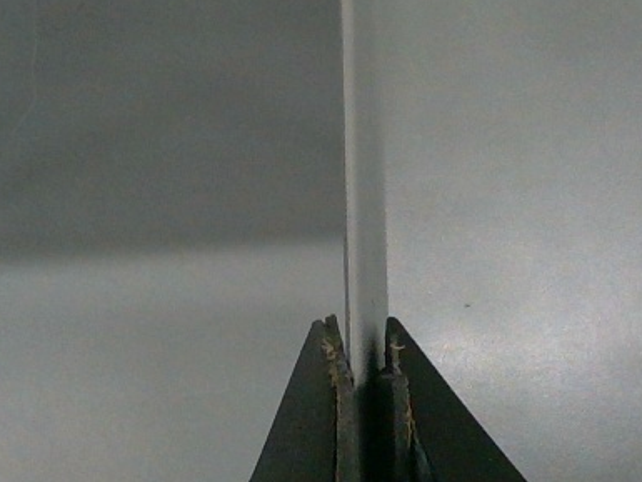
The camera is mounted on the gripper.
z offset the point at 569,64 from the point at 426,426 = 5.0 cm
line length the point at 426,426 to the point at 487,115 = 6.6 cm
nearest to cam (the point at 304,441|the point at 487,115) = the point at 304,441
the point at 426,74 z distance from camera = 12.6 cm
the point at 392,167 camera depth = 11.9 cm
distance between the point at 569,64 and the point at 304,441 = 9.2 cm
the point at 632,366 to the point at 392,167 straight line = 5.1 cm
the point at 632,366 distance from lens = 11.4 cm
